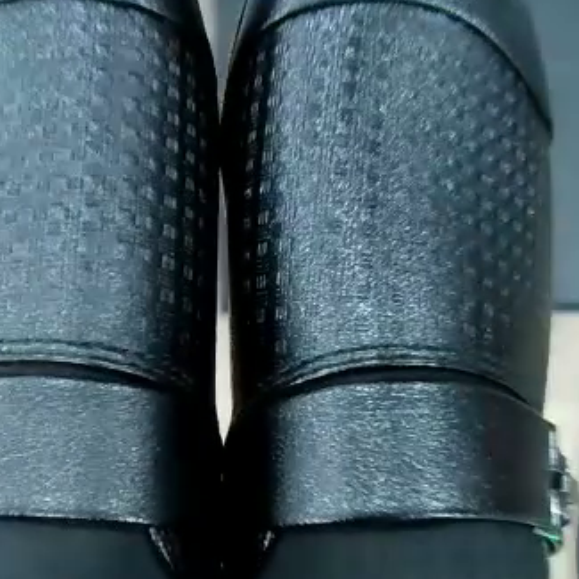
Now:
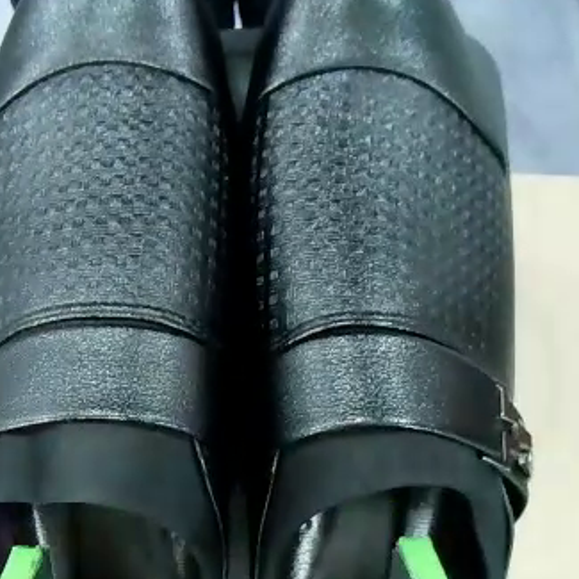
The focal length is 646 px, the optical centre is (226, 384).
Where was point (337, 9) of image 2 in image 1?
out of view
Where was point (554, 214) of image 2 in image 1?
out of view
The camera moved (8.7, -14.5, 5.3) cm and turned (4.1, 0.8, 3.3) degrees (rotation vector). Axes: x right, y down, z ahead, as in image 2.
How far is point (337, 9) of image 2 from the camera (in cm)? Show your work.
Match in image 1: out of view, so can't triangulate
Depth ≈ 15.3 cm
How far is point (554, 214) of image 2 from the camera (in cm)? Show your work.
Match in image 1: out of view, so can't triangulate
Depth ≈ 31.7 cm
